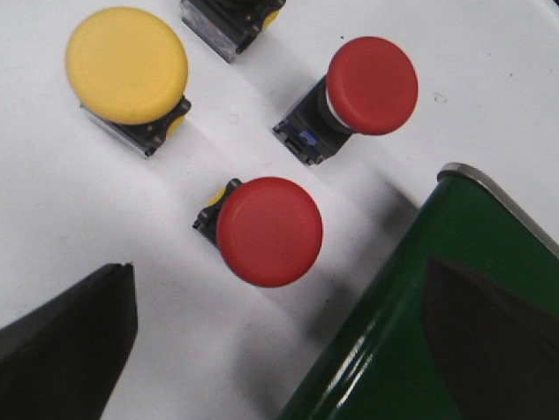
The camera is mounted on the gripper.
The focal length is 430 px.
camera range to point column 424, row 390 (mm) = 171
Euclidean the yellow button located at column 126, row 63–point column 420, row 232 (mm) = 129
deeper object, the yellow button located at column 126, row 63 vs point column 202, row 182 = point column 202, row 182
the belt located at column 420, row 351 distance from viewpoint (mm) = 172
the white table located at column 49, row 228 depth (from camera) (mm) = 200
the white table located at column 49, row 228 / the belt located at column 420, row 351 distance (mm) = 169
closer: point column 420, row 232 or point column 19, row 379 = point column 19, row 379
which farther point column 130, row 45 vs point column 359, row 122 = point column 359, row 122
